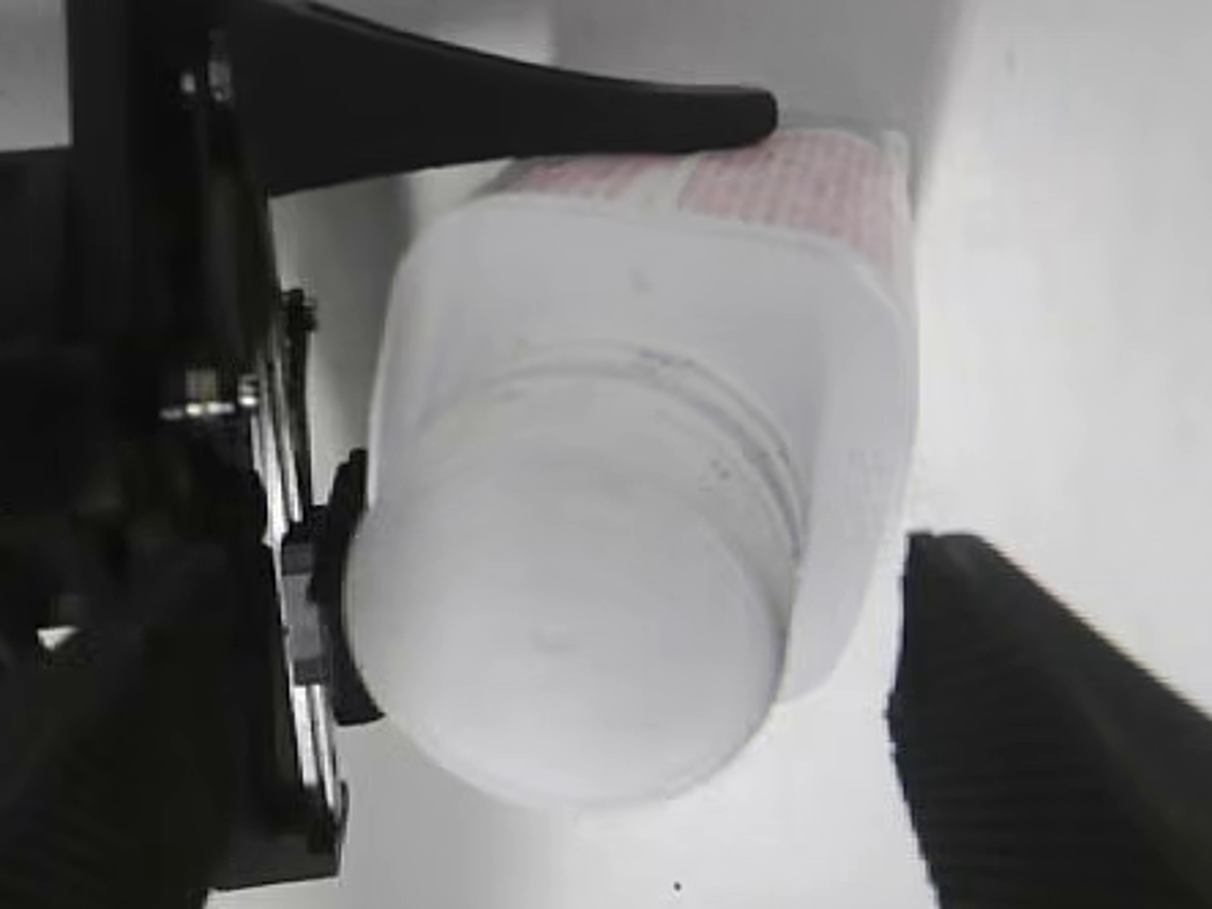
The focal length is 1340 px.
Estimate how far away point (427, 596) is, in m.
0.11
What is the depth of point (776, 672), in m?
0.11
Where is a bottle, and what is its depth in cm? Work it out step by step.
Location: (801, 296)
Edge pixels: (369, 424), (901, 499)
Apparent size = sqrt((901 - 369)^2 + (499 - 424)^2) = 537 px
Physical size ≈ 5.5 cm
Depth = focal length * physical size / apparent size = 1340 * 5.5 / 537 = 13.7 cm
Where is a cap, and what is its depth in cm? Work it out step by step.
Location: (563, 610)
Edge pixels: (540, 804), (603, 344)
Apparent size = sqrt((603 - 540)^2 + (804 - 344)^2) = 464 px
Physical size ≈ 4.1 cm
Depth = focal length * physical size / apparent size = 1340 * 4.1 / 464 = 11.8 cm
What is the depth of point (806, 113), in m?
0.21
